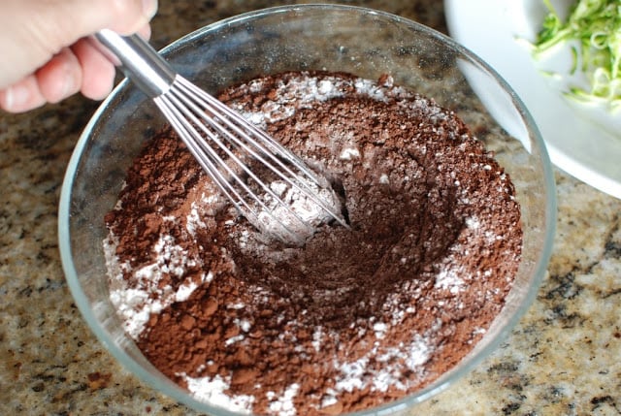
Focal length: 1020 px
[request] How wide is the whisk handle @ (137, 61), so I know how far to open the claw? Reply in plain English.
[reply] That'd be about 1.8 centimeters.
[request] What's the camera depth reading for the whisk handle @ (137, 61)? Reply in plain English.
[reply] It's about 47.3 centimeters away.
